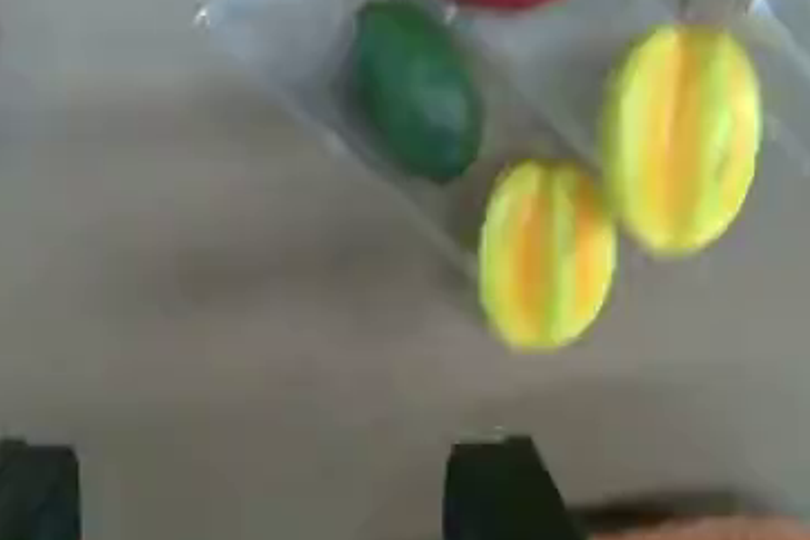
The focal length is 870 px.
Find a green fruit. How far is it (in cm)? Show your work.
Pixel: (413, 92)
Edge pixels: (371, 6), (457, 177)
Span in pixels = sqrt((457 - 371)**2 + (177 - 6)**2) = 191 px
Physical span ~ 9.6 cm
Depth = focal length * physical span / span in pixels = 870 * 9.6 / 191 = 43.7 cm
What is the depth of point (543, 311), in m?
0.45
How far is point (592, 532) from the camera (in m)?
0.58
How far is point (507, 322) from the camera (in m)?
0.45
